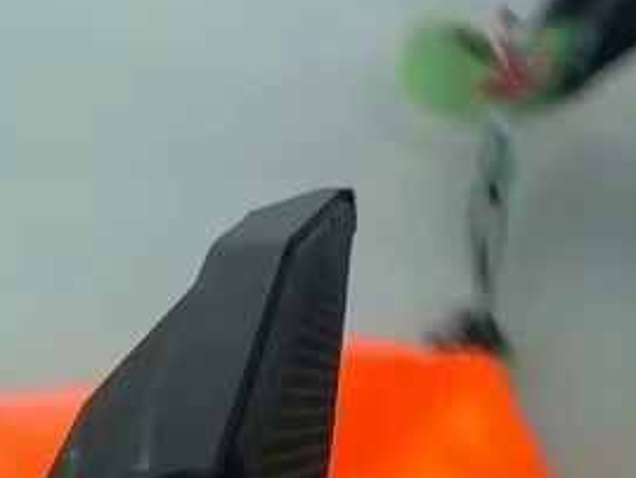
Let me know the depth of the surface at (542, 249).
About 297 mm.
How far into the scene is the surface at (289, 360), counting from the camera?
About 76 mm.
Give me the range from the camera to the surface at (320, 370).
About 85 mm.
